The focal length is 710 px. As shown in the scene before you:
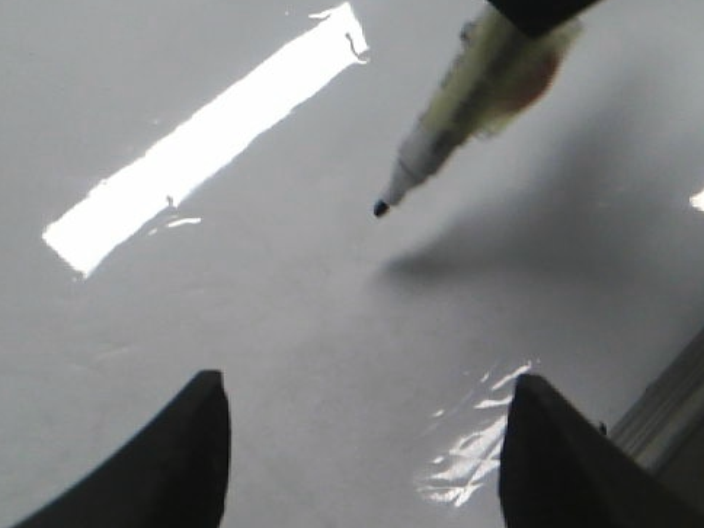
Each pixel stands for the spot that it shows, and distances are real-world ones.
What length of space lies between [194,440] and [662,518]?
0.06m

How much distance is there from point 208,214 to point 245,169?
2.2cm

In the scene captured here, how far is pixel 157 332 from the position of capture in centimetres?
24.2

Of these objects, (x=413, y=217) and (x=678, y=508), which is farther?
(x=413, y=217)

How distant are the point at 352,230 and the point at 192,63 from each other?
9.1 cm

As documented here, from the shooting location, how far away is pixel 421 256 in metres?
0.26

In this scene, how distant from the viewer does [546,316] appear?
26.1cm

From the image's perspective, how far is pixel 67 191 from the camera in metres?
0.25

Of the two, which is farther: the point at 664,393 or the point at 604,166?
the point at 604,166

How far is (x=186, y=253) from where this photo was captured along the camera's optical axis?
25.2 cm

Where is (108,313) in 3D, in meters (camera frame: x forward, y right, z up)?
(0.242, -0.081, -0.016)

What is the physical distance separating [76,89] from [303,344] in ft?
0.42

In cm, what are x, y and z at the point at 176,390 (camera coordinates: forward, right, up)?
(23.7, -5.7, -4.1)

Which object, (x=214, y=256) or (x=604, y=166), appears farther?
(x=604, y=166)

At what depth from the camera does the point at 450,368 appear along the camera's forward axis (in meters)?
0.25

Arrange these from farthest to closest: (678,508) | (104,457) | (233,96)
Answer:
(233,96)
(104,457)
(678,508)

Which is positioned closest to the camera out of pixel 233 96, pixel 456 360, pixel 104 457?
pixel 104 457

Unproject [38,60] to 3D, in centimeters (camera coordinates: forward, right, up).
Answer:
(26.8, -11.7, 7.6)

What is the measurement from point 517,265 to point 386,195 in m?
0.06

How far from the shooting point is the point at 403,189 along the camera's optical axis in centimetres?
23.7

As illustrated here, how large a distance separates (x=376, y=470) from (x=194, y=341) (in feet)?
0.24

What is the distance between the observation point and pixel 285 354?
245 mm

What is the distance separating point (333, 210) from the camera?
0.26 m
